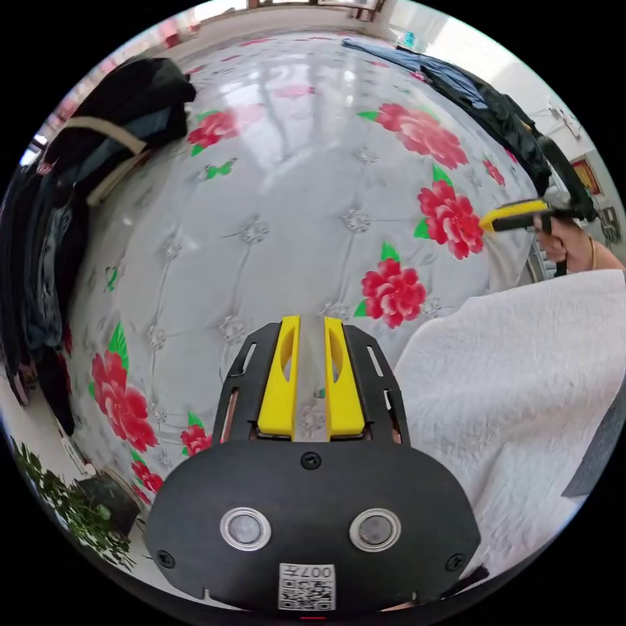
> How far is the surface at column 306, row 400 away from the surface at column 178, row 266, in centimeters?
23.3 centimeters
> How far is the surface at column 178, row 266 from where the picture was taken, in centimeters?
19.4 centimeters
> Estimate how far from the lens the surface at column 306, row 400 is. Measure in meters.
0.199 meters
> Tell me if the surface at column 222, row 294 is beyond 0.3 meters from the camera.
no
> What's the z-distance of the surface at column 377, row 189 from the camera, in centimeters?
20.1 centimeters
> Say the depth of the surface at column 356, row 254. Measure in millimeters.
201 millimeters
